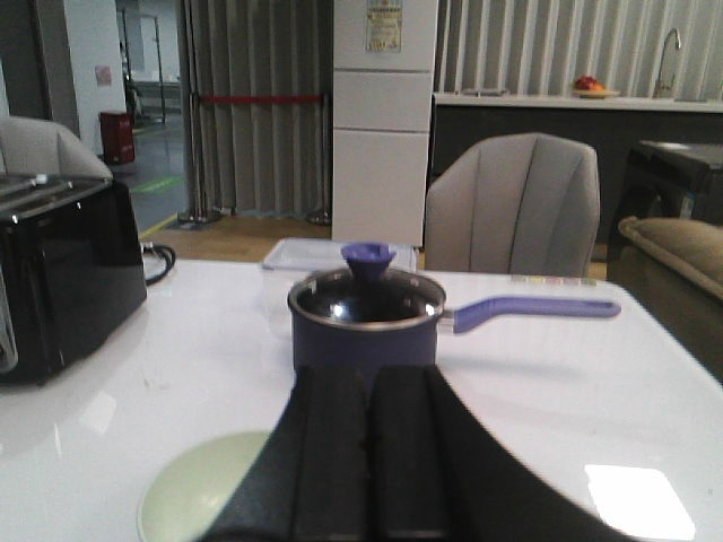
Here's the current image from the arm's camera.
how far between the surface at (481, 374) and the surface at (588, 226)
Options: 124.7 in | 234.6 in | 35.3 in | 66.3 in
Answer: 35.3 in
Tell me if the surface at (588, 226) is farther away than the surface at (421, 381).
Options: No | Yes
Answer: Yes
depth from camera for the surface at (537, 309)
Options: 22.3 in | 32.6 in
Answer: 22.3 in
which one is more distant the surface at (469, 516) or the surface at (481, 374)
Options: the surface at (481, 374) | the surface at (469, 516)
Answer: the surface at (481, 374)
Quick check: how far is the surface at (421, 381) from the surface at (350, 302)?
Options: 62.6 in | 33.8 in | 18.3 in | 115.8 in
Answer: 18.3 in
